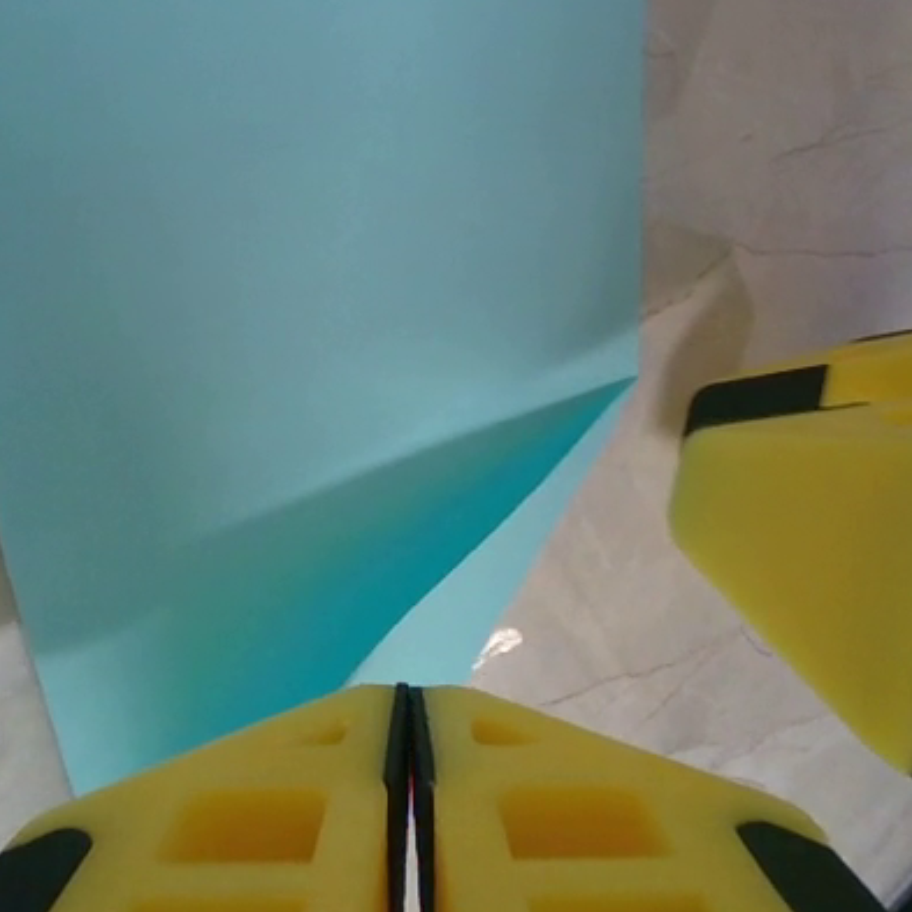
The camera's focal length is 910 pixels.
### How much more must the gripper move forward for its fingers to be level with the thin light turquoise paper sheet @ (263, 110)?
4 cm

### The thin light turquoise paper sheet is to the right of the end effector, true?
nope

### Tell me whether the hand should shift up or down, as the wrist camera sees it, to point at the thin light turquoise paper sheet.
up

